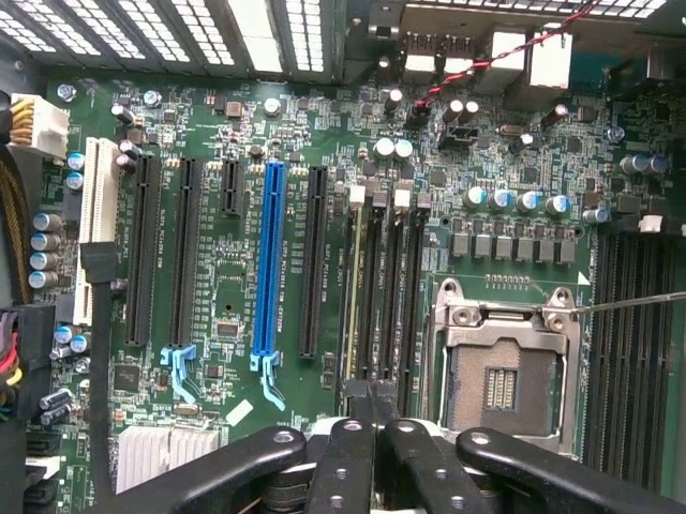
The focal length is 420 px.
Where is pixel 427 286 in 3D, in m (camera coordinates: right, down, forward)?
(0.042, 0.012, 0.209)

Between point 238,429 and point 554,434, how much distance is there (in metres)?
0.15

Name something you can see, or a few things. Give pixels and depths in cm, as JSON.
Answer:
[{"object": "ram", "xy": [353, 285], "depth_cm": 20.5}, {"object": "silver processor socket", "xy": [502, 371], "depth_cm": 20.8}]

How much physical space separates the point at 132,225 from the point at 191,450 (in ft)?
0.36

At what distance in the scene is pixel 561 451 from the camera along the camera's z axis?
0.21 metres

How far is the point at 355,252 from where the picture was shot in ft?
0.67

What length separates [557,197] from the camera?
202 mm

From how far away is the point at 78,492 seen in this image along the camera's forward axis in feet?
0.68

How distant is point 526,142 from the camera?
198 millimetres

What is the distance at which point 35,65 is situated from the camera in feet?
0.66

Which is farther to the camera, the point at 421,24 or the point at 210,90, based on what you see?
the point at 210,90

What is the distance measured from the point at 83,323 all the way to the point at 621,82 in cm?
28.1

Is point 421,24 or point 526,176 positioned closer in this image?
point 421,24

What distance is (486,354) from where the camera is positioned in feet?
0.68

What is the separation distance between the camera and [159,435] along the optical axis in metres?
0.20

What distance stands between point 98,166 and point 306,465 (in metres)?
0.17

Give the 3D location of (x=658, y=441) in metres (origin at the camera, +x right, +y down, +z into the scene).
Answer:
(0.158, 0.090, 0.208)

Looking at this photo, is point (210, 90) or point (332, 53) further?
point (210, 90)
